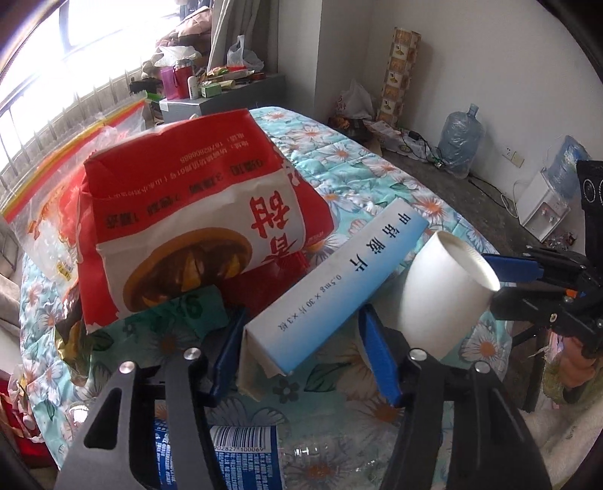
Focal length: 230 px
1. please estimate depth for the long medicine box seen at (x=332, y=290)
10.6 centimetres
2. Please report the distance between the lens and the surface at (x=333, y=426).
12.6 centimetres
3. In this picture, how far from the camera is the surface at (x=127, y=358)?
13.5 centimetres
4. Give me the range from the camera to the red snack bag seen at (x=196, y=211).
10.1 centimetres
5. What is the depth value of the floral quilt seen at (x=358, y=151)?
33.2 centimetres
